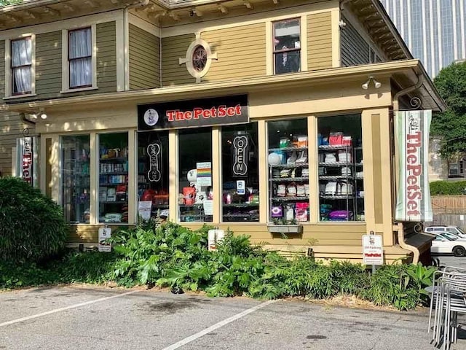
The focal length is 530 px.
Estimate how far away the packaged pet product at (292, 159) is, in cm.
1160.2
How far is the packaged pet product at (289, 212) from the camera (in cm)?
1147.7
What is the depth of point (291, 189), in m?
11.539
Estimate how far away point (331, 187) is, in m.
11.164
